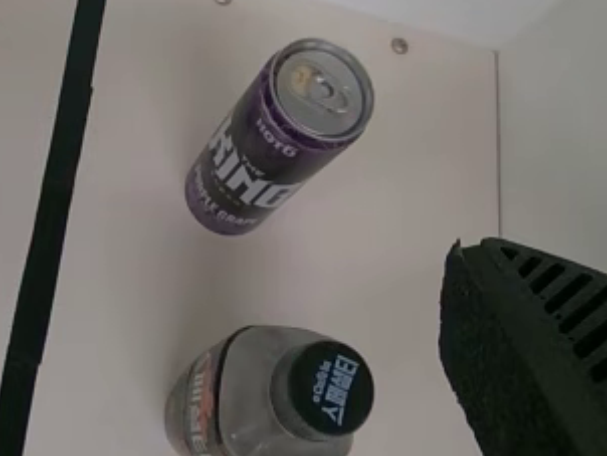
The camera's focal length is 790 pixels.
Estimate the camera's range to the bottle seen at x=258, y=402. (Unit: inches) 13.3 inches
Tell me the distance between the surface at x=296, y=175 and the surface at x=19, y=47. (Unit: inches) 8.3 inches
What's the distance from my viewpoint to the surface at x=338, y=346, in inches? 12.9 inches
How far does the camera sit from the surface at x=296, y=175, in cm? 40.6 centimeters
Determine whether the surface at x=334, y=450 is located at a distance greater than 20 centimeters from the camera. Yep
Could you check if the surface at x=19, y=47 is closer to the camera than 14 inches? Nope
